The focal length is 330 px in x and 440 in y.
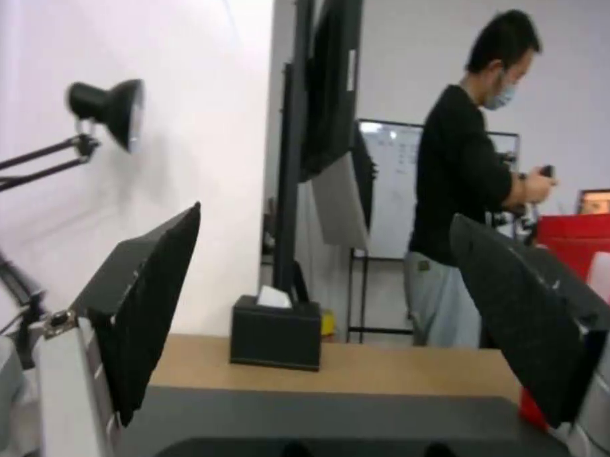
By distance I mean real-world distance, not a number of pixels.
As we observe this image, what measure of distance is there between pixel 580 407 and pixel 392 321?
3147 millimetres

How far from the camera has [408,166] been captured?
2.97 metres

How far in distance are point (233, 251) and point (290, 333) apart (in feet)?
0.84

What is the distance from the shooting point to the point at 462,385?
0.70 meters

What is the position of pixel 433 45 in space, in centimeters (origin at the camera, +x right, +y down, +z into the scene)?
(119.3, -127.4, 306.8)

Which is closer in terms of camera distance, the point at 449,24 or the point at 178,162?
the point at 178,162

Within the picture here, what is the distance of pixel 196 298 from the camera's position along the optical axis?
33.42 inches

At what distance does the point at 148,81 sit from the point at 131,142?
0.735 feet

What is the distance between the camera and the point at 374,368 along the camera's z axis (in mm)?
747

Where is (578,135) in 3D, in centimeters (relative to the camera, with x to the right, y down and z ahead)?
(262.1, -66.6, 318.2)

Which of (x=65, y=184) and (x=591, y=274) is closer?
(x=591, y=274)

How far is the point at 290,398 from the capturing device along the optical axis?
1.900 feet

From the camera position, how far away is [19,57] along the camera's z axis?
0.80 metres

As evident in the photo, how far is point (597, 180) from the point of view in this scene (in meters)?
3.20

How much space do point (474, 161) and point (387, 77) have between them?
76.78 inches

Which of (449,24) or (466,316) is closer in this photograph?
(466,316)

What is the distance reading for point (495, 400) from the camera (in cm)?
64.5

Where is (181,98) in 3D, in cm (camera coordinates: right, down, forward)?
(-32.0, -25.1, 84.0)

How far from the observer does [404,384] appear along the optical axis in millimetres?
685

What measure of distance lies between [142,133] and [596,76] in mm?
4073

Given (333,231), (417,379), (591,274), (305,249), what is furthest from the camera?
(305,249)

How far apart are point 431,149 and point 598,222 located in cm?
107.2

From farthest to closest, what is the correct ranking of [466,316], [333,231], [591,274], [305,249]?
[305,249] → [333,231] → [466,316] → [591,274]
